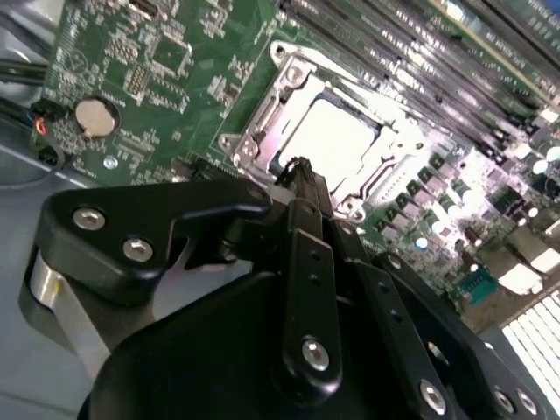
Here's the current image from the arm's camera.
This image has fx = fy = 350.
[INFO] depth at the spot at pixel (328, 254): 9.6 cm
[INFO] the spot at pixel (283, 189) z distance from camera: 13.6 cm
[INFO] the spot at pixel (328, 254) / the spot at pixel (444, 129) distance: 13.9 cm
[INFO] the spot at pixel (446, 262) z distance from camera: 24.6 cm
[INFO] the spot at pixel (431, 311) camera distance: 10.0 cm
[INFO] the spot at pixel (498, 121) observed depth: 19.0 cm
